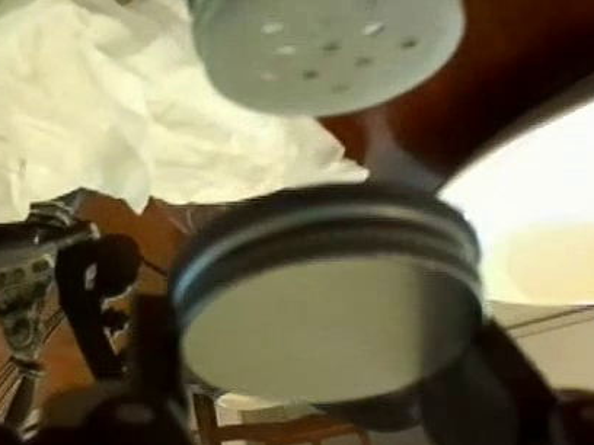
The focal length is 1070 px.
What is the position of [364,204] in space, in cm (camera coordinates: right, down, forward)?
(0.8, -0.2, 14.0)

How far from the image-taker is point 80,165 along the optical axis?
0.34m

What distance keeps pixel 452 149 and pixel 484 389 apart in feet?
0.95

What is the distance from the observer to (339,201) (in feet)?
0.46

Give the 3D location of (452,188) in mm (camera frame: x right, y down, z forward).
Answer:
(52, -12, 389)

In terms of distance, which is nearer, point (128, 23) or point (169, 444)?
point (169, 444)

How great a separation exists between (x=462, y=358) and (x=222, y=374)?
0.03 meters

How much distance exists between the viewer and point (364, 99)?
0.17 m

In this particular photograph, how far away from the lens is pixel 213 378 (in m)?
0.16

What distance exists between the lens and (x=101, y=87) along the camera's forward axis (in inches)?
12.06

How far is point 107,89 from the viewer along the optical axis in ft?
1.00

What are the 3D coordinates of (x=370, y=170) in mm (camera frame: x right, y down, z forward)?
(28, -21, 441)

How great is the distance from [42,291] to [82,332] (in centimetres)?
3.1

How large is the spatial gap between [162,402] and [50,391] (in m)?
0.26

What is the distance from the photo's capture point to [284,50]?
0.519 ft

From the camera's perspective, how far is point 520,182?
16.78 inches

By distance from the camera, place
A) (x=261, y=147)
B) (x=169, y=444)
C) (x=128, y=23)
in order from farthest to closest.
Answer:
(x=261, y=147)
(x=128, y=23)
(x=169, y=444)

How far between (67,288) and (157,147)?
67mm

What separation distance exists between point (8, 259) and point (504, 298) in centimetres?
23.4

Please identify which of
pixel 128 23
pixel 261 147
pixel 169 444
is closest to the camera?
pixel 169 444

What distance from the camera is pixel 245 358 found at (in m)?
0.15
